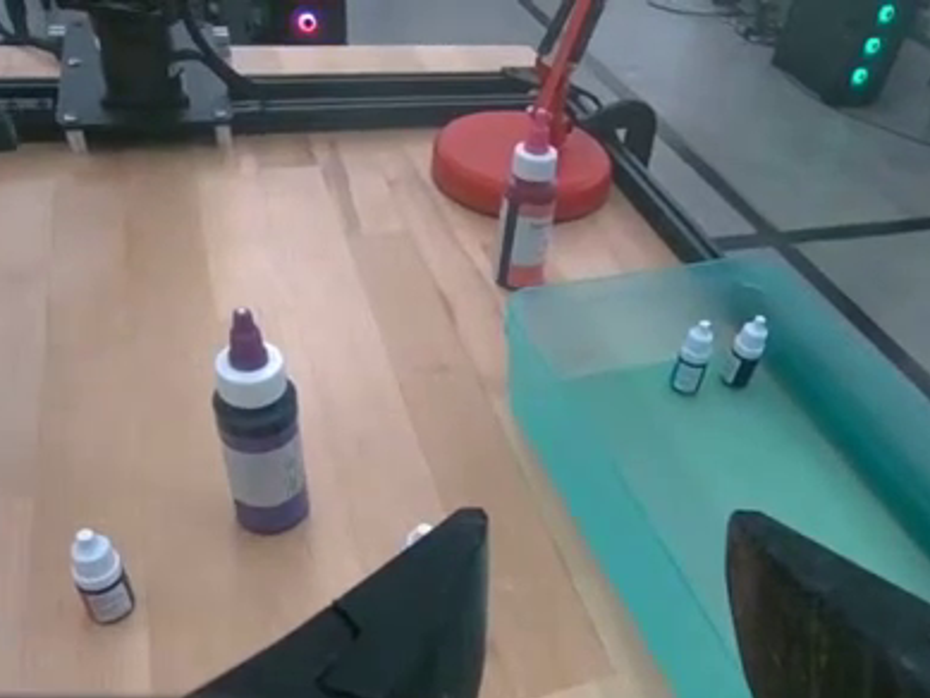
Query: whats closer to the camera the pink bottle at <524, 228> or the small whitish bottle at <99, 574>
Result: small whitish bottle
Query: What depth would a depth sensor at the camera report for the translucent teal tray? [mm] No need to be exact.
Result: 462
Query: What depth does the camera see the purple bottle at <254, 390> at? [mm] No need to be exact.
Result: 313
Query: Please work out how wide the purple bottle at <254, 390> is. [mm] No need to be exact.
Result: 33
